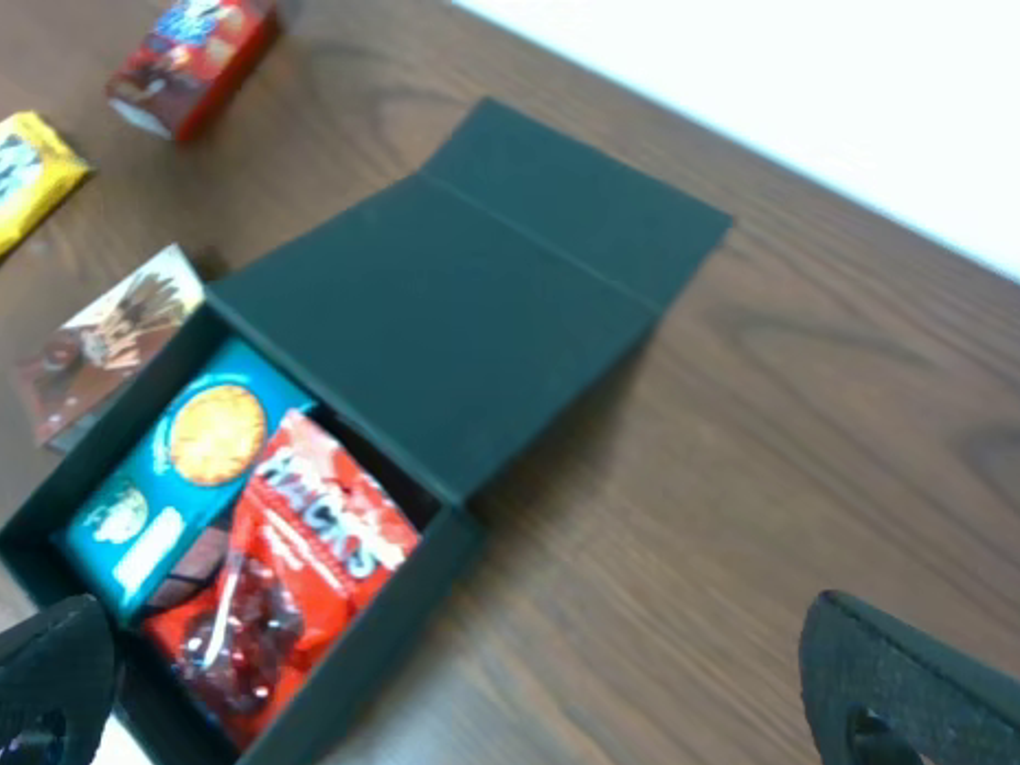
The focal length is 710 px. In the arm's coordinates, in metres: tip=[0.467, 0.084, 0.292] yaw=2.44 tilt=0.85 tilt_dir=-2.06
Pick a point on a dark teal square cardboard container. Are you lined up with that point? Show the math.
Dark teal square cardboard container: at (463, 299)
Going straight down, the gripper lands at: (582, 678)
Gap right in the image ≈ -0.052 m
Gap up in the image ≈ 0.206 m
Image right, in the arm's axes = (cos(yaw), sin(yaw)) = (cos(2.44), sin(2.44)) = (-0.764, 0.645)
Image up, in the arm's axes = (-sin(yaw), cos(yaw)) = (-0.645, -0.764)
Move = gap right × image right + gap up × image up = -0.052 × (-0.764, 0.645) + 0.206 × (-0.645, -0.764) = (-0.093, -0.191) m
Target = tip + move = (0.467, 0.084) + (-0.093, -0.191) = (0.374, -0.107) m
Length of the move = √((-0.093)² + (-0.191)²) = 0.212 m
Lined up (within 0.02 m)? 0.212 ≥ 0.02, so no
